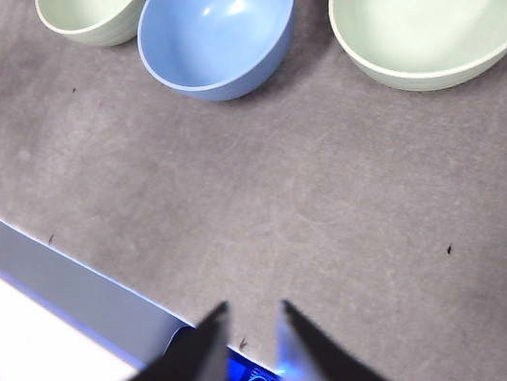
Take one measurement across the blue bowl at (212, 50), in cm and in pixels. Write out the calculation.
Real size ≈ 12.2 cm
Edges: (140, 50), (287, 50)
Size in the image = 287 - 140 = 147 px
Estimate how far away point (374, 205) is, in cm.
32.2
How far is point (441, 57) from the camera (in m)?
0.327
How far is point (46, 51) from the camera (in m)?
0.484
